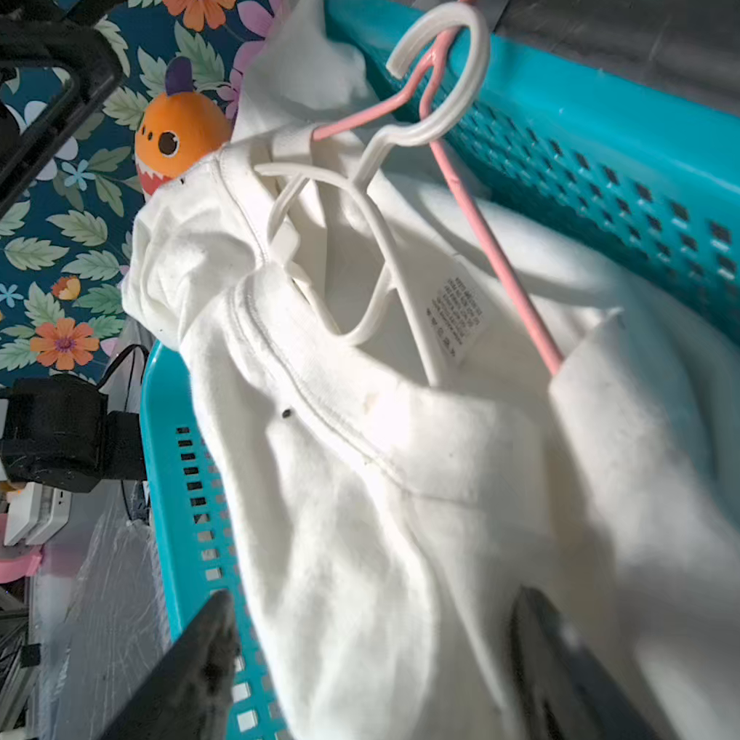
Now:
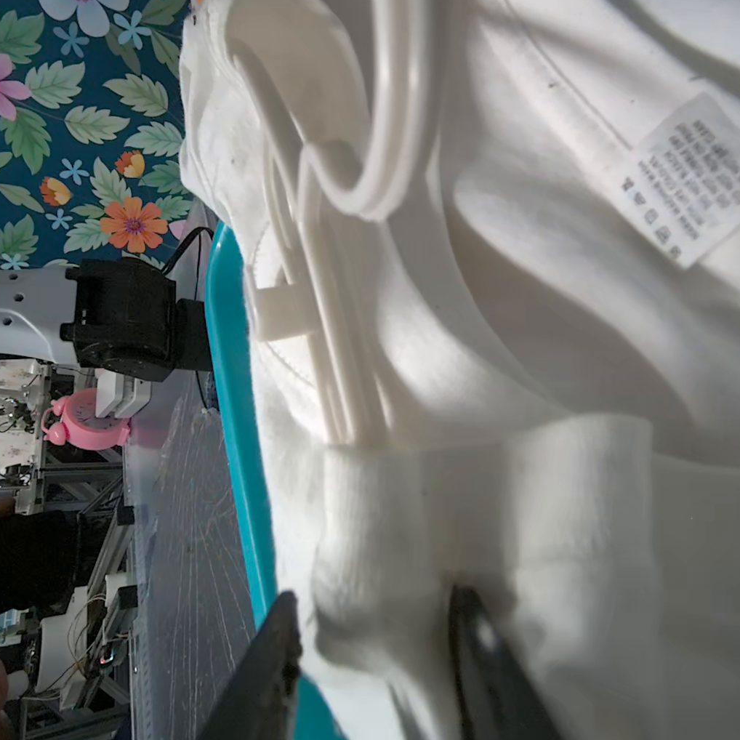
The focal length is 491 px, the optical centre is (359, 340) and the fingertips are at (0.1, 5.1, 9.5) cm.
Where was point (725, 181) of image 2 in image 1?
[470, 311]
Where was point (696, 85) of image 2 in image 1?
[456, 257]
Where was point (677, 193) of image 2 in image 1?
[450, 318]
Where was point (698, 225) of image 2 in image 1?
[462, 337]
